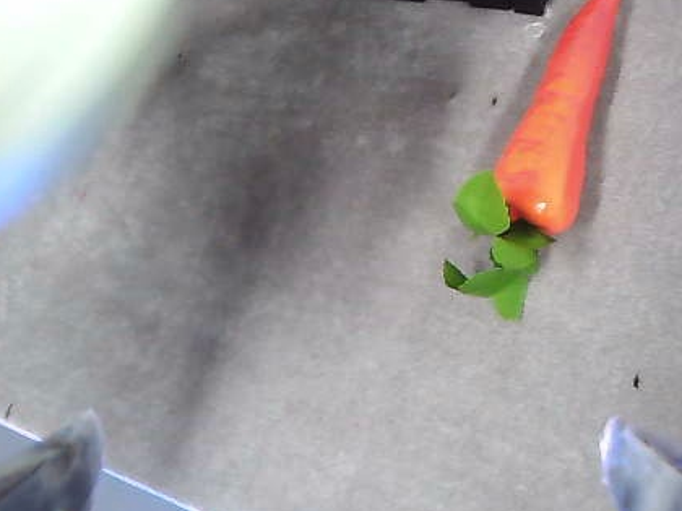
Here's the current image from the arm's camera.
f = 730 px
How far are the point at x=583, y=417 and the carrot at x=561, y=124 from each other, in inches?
The distance of the point at x=583, y=417 from the carrot at x=561, y=124 is about 5.4 in.

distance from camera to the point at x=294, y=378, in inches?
The point at x=294, y=378 has a depth from the camera of 15.0 in.

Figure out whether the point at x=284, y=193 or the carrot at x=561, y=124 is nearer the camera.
The nearer to the camera, of the carrot at x=561, y=124 and the point at x=284, y=193, is the carrot at x=561, y=124.

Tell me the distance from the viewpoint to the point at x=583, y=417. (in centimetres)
Relative to the camera, the point at x=583, y=417 sits at a depth of 32.3 cm.

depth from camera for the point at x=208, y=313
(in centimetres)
The camera sees the point at x=208, y=313 at a depth of 41.4 cm.

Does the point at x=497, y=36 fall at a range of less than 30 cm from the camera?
No

